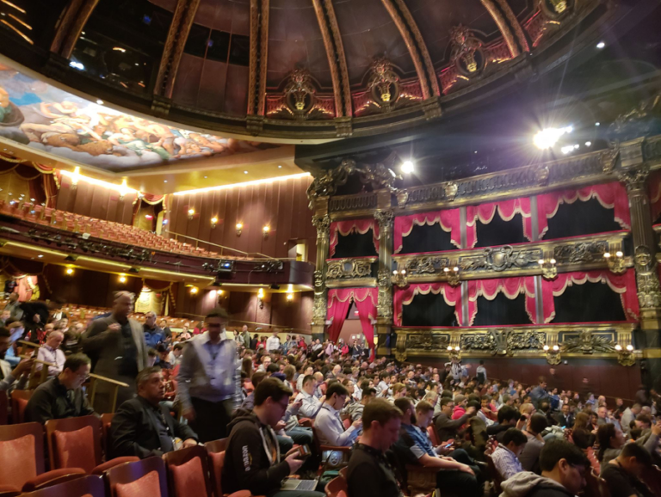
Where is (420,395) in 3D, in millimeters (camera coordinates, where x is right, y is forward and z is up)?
(1626, 8344, -2653)

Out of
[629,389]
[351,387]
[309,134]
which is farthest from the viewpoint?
[309,134]

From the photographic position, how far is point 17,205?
16.2 metres

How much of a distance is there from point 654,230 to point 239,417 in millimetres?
12999

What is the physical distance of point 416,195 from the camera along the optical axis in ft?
52.3

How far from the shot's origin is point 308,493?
2.71 m

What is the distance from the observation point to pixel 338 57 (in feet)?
54.2

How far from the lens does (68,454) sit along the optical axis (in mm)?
2779

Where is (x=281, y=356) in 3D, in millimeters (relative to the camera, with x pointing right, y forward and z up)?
(-1341, 12727, -2979)

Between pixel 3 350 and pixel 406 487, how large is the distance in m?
4.05

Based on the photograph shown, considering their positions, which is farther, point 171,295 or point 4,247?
point 171,295

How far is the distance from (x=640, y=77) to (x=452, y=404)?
10865 millimetres

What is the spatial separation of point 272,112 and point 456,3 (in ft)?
23.7

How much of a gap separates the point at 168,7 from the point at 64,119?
5.52 meters

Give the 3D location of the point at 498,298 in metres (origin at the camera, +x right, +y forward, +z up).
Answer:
(5.18, 14.20, -1.55)

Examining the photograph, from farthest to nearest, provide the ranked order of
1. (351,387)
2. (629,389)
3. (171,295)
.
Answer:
(171,295)
(629,389)
(351,387)

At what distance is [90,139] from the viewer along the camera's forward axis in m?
18.2

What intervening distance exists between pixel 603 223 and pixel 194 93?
14065mm

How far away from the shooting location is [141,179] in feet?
71.0

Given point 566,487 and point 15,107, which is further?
point 15,107

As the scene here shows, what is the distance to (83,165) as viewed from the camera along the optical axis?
2014 cm

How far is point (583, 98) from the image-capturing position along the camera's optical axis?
41.5ft

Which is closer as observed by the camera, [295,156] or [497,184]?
[497,184]
